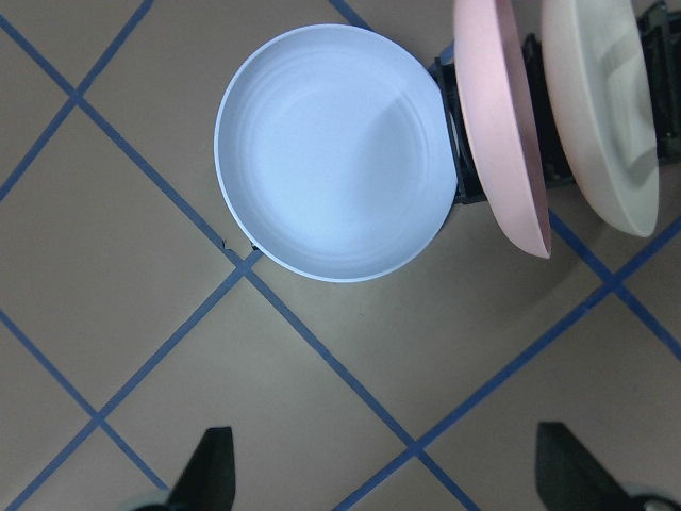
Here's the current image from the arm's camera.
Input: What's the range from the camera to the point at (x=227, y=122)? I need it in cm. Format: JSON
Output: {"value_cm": 37.5}
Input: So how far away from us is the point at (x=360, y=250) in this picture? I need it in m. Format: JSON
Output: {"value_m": 0.413}
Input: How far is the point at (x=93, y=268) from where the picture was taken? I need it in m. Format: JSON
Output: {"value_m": 0.507}
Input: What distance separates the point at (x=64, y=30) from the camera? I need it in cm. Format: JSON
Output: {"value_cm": 47.8}
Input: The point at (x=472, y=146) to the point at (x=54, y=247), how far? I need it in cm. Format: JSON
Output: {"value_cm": 44.5}
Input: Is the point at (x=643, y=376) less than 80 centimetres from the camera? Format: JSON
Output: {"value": true}
